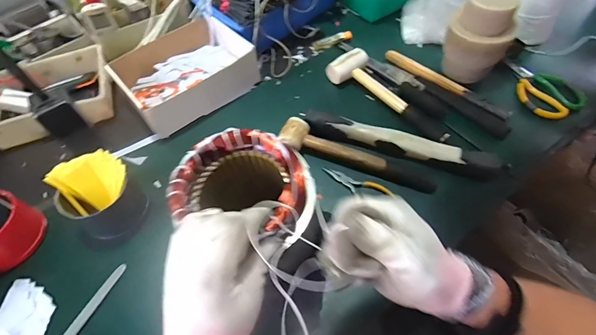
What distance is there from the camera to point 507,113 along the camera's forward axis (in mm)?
557

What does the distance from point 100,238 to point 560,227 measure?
1.355 metres

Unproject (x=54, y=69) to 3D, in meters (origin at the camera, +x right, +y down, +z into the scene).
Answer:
(-0.524, -0.211, 0.675)

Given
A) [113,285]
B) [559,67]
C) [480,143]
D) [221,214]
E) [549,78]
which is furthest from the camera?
[559,67]

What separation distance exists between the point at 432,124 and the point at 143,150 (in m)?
0.531

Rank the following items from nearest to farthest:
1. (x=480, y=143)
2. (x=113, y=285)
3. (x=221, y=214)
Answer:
(x=221, y=214)
(x=113, y=285)
(x=480, y=143)

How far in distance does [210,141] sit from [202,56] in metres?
0.437

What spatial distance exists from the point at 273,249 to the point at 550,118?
1.919 feet

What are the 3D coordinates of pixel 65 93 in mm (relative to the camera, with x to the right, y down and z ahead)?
(-370, -118, 500)

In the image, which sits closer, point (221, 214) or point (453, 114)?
point (221, 214)

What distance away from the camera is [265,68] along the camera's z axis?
689 mm

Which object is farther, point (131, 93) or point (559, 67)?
point (559, 67)

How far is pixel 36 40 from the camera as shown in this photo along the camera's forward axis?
0.730 m

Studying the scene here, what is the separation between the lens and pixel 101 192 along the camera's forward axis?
18.47 inches

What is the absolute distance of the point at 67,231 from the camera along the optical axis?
0.488 m

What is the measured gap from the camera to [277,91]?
25.71 inches

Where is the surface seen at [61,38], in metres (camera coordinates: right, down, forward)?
(-0.542, -0.295, 0.719)

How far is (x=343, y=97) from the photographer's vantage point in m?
0.643

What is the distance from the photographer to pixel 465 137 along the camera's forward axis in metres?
0.546

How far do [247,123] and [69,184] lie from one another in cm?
31.0

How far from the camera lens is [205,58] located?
2.327 ft

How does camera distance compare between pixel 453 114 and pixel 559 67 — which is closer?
pixel 453 114

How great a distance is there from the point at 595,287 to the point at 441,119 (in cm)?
55.5
